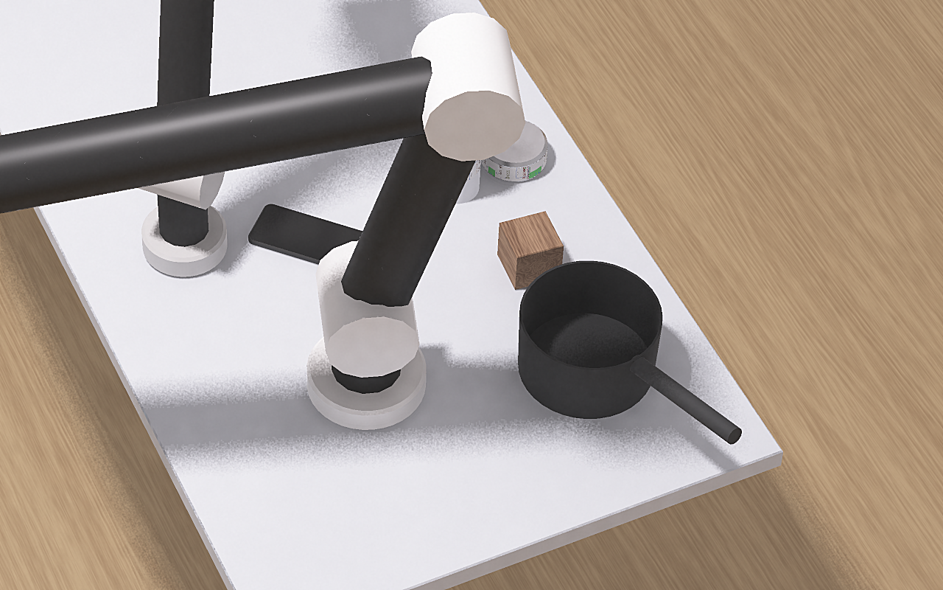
Give the depth of the pot at column 598, row 345 relative to the camera.
It's 367 cm away.
Give the depth of the cube at column 528, row 248 relative to the camera.
It's 370 cm away.
Give the depth of the can at column 520, row 157 relative to the camera.
It's 383 cm away.
Give the depth of the phone at column 299, row 234 relative to the camera.
It's 377 cm away.
Give the depth of point column 880, row 349 relative to the camera.
It's 457 cm away.
Give the depth of point column 195, row 52 relative to the camera.
It's 351 cm away.
what's the real distance the can at column 520, row 157 to point column 880, row 349
I'd say 96 cm.
Determine the distance from the phone at column 299, row 234 to the pot at column 598, row 345.
It's about 40 cm.
